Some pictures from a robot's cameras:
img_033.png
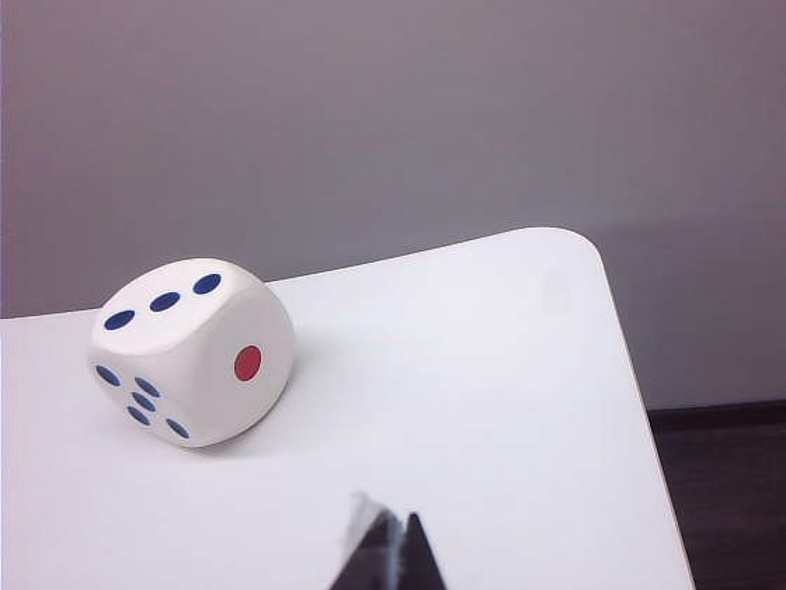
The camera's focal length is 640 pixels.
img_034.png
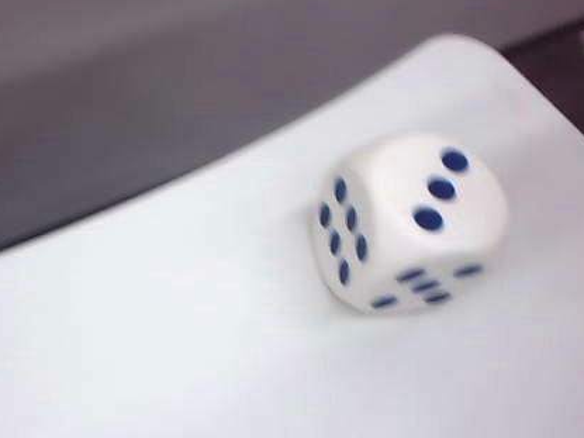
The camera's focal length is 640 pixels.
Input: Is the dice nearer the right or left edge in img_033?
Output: left
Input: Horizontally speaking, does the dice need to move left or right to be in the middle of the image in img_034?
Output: left
